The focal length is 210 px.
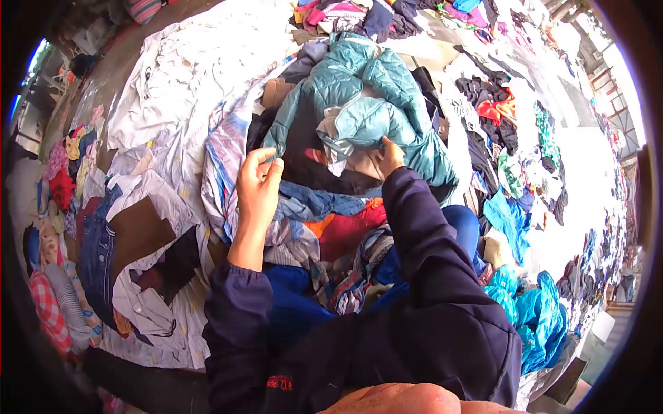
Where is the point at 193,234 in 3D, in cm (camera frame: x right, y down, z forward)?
(-68.4, 19.3, 91.6)

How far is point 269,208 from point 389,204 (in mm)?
276

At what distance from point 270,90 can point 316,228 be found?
653mm

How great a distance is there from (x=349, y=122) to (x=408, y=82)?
37.7 centimetres

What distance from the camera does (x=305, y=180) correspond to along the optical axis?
782mm

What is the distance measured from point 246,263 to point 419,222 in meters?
0.32

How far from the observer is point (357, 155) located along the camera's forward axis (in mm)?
748

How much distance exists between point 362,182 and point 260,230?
0.56 meters

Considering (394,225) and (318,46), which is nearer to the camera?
(394,225)

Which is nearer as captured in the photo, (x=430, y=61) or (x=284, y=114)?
(x=284, y=114)

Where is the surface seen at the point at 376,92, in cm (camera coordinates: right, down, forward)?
(16.9, -35.5, 64.7)

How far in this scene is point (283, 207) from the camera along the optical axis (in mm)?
746

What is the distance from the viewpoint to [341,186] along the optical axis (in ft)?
2.60

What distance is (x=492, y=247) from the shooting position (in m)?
0.73

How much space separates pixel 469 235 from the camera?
1.391 feet

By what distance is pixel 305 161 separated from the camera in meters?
0.76

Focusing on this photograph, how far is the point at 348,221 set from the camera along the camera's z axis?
82.8cm

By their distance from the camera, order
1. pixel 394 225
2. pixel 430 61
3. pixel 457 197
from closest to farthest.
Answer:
pixel 394 225 < pixel 457 197 < pixel 430 61

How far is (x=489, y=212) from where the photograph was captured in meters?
0.84

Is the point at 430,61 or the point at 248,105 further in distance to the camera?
the point at 430,61

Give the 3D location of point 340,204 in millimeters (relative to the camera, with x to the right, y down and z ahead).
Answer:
(54, 30, 835)

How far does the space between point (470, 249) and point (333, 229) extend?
0.54m

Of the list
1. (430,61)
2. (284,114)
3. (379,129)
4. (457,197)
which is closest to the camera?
(379,129)
